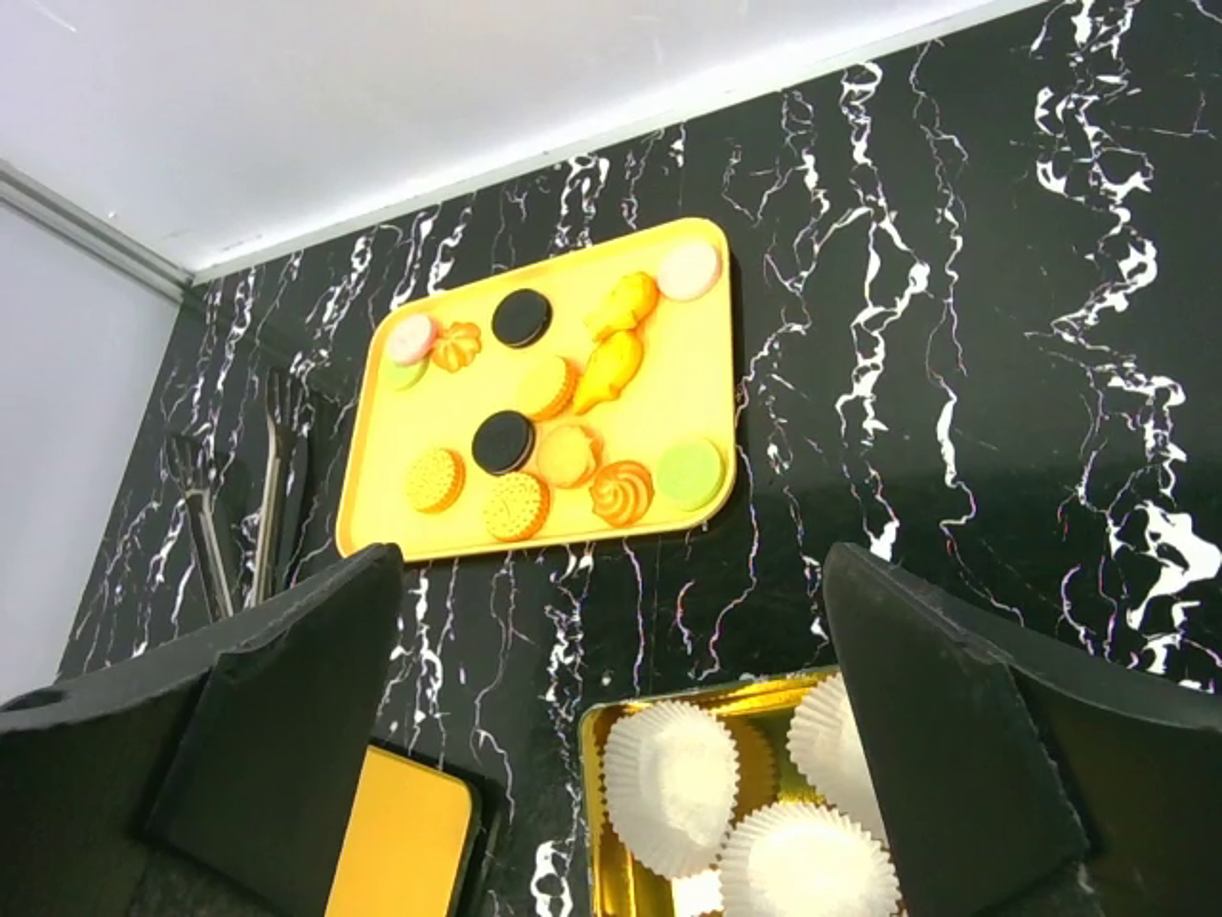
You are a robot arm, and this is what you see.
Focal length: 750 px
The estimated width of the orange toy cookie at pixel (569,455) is 0.04 meters.
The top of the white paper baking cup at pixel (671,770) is 0.03 meters above the table.
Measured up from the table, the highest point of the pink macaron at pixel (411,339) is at 0.02 meters.
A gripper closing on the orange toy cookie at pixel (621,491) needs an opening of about 0.04 meters.
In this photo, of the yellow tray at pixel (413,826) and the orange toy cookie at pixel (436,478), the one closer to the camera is the yellow tray.
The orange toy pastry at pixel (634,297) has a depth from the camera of 0.49 meters.
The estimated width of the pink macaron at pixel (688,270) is 0.04 meters.
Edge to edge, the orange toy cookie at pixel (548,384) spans 0.05 meters.
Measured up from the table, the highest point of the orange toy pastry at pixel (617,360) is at 0.02 meters.
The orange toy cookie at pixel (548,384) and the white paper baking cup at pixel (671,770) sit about 0.26 meters from each other.
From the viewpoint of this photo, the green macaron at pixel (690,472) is 0.44 meters away.
